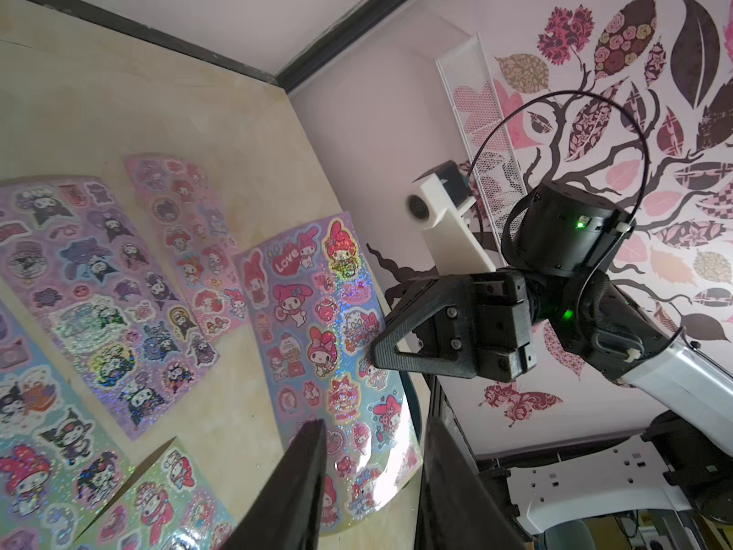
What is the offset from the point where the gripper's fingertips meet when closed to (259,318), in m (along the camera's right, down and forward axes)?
(-0.065, -0.023, 0.090)

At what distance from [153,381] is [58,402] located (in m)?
0.05

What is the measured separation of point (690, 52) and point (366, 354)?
73.1 centimetres

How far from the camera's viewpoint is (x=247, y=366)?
12.22 inches

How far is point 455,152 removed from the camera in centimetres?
63.1

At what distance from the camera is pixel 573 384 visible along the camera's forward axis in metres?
0.74

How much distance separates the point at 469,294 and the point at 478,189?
484mm

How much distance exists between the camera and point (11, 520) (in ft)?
0.51

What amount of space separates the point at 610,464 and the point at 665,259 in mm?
428

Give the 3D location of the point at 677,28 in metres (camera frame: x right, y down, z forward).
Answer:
(0.514, -0.381, 0.488)

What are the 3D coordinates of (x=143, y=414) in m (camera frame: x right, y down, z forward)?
(-0.156, 0.091, 0.219)

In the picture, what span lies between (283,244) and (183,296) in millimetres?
146

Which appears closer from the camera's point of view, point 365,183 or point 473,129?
point 473,129

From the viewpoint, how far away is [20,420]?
0.17 metres

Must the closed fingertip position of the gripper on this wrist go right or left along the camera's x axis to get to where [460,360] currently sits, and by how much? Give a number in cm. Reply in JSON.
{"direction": "right", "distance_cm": 6.5}

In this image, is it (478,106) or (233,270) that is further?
(478,106)

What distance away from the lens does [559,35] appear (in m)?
0.53

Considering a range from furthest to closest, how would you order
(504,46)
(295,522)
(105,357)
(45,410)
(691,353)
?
(504,46) → (691,353) → (105,357) → (45,410) → (295,522)

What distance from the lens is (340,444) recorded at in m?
0.18

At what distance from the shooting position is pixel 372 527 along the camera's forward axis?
39.6cm

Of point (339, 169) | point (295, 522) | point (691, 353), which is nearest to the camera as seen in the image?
point (295, 522)

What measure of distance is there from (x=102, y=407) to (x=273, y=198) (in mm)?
309

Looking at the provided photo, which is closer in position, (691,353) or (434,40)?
(691,353)

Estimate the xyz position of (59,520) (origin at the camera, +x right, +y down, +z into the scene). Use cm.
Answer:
(-16.3, 12.2, 16.9)

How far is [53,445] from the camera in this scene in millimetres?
175

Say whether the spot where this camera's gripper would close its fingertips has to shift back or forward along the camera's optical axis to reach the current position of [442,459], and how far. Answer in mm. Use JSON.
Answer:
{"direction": "back", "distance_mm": 20}

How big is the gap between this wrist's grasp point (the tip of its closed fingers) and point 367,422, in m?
0.10
